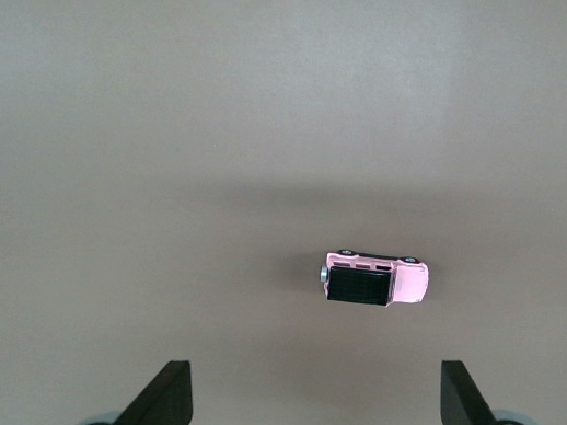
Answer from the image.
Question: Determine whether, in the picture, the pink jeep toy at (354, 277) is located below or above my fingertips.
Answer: above

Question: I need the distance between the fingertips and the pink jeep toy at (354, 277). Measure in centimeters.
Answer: 32.2

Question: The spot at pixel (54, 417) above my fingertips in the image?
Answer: no

